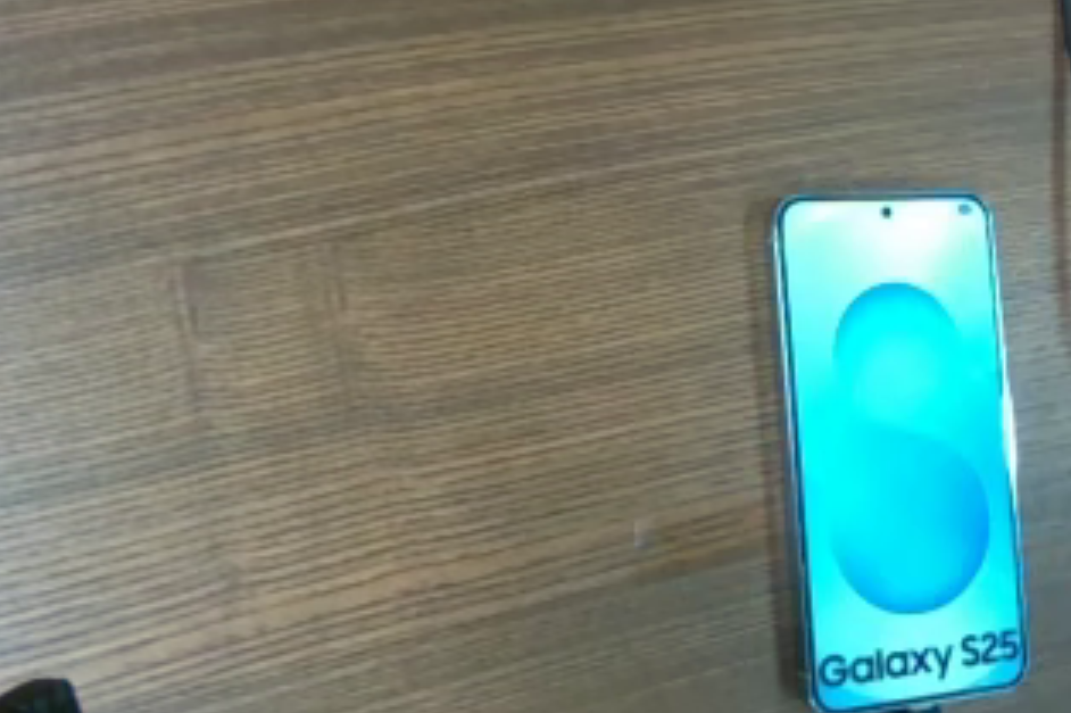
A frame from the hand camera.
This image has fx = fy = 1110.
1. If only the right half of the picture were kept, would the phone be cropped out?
No
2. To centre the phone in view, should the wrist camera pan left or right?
Right
